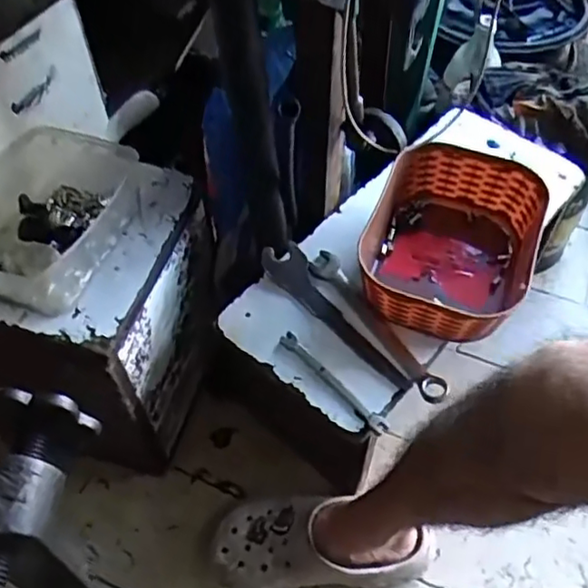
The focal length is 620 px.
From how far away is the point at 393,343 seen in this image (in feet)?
2.02

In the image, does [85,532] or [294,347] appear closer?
[294,347]

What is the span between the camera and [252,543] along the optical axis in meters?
0.69

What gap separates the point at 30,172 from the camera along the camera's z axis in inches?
24.76

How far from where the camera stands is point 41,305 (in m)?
0.56

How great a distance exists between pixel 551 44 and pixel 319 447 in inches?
34.66

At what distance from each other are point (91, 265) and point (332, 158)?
25.7 centimetres

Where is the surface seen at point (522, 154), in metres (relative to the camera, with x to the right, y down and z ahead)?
(0.284, -0.173, 0.777)

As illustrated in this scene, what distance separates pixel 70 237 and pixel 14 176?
0.09 meters

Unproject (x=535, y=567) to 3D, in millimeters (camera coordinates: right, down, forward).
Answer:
(276, 312, 713)

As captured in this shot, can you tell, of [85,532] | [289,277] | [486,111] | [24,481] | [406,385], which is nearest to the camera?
[24,481]

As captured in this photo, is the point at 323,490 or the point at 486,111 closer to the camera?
the point at 323,490

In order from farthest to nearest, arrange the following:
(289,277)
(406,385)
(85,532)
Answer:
1. (85,532)
2. (289,277)
3. (406,385)

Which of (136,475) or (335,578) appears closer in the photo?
(335,578)

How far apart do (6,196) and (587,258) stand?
32.90 inches

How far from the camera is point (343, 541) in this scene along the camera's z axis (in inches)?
25.51

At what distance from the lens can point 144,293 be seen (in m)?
0.59

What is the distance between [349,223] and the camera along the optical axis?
0.71 m

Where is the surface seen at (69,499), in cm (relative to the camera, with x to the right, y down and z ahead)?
(-27.5, 25.1, 76.4)

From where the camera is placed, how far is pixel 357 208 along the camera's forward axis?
2.385 feet

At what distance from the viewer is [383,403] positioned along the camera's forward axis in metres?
0.58

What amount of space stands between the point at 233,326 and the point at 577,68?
1.05 metres

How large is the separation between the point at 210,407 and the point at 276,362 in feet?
0.77
